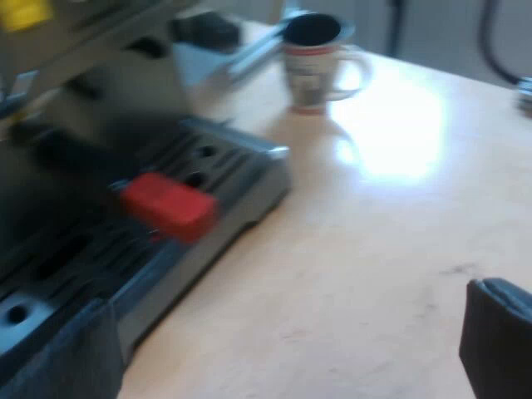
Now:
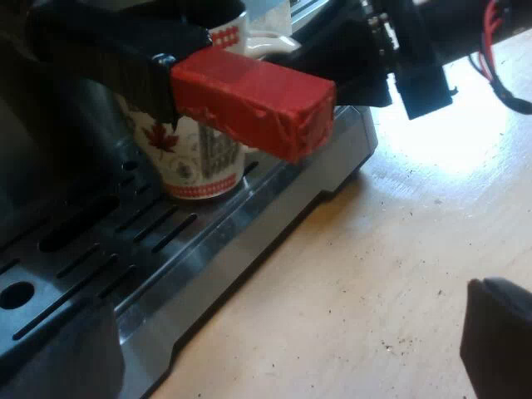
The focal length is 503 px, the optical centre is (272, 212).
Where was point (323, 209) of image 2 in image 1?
[250, 234]
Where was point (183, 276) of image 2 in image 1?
[140, 293]
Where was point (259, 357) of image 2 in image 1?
[197, 348]
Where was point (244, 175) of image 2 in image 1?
hidden
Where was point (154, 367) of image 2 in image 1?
[120, 357]
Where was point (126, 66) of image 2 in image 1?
[99, 183]
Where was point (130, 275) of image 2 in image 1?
[101, 293]
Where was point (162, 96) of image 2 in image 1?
[120, 202]
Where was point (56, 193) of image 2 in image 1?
[43, 230]
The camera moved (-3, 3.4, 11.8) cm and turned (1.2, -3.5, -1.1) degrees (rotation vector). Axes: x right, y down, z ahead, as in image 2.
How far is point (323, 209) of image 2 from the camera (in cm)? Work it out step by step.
In image 1: (250, 234)
Lens distortion: small
Without the rotation = (250, 234) rotated by (-1.2, 3.5, 1.1) degrees = (280, 244)
Parallax in x = 280 − 323 = -43 px
Pixels from centre = 280 − 272 = 8 px
Depth = (focal length × move right − pixels from centre × move ahead) ÷ parallax = (503 × (-3) − 8 × 11.8) ÷ (-43) = (-1509 − 94.4) ÷ (-43) = -1603.4 ÷ (-43) = 37.3 cm
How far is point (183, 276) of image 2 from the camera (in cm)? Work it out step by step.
In image 1: (140, 293)
Lens distortion: small
Without the rotation = (140, 293) rotated by (-1.2, 3.5, 1.1) degrees = (170, 300)
Parallax in y = 300 − 276 = 24 px
Pixels from centre = 300 − 212 = 88 px
Depth = (focal length × move down − pixels from centre × move ahead) ÷ parallax = (503 × 3.4 − 88 × 11.8) ÷ 24 = (1710.2 − 1038.4) ÷ 24 = 671.8 ÷ 24 = 28.0 cm
